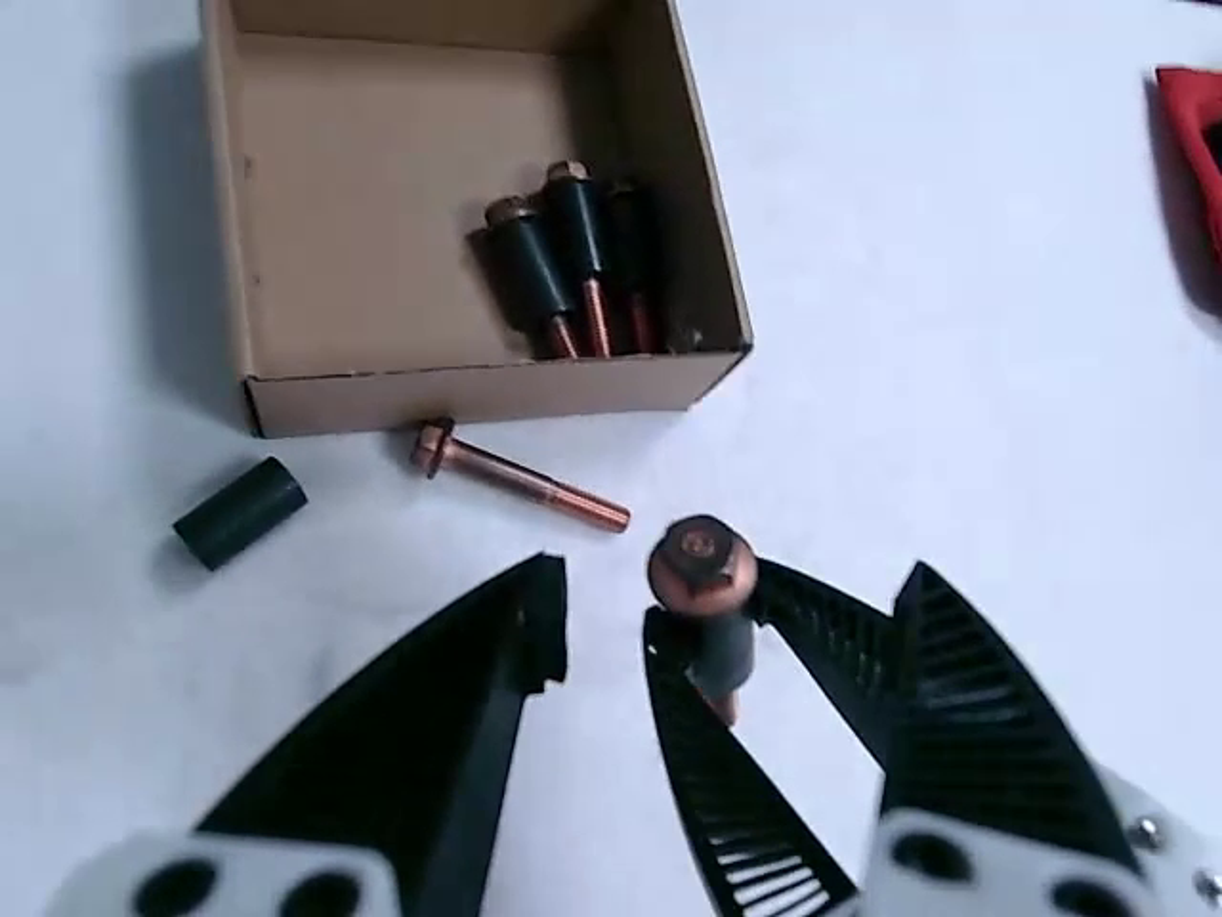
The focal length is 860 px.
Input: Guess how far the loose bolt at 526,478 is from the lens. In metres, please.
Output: Its depth is about 0.293 metres.
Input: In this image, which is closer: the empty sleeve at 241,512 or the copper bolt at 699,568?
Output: Closer: the copper bolt
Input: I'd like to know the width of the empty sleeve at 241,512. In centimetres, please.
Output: I'd say 1.9 centimetres.
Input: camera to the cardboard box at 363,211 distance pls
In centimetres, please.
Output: Close to 31.4 centimetres.
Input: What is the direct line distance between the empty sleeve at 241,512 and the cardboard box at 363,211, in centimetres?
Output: About 12.2 centimetres apart.
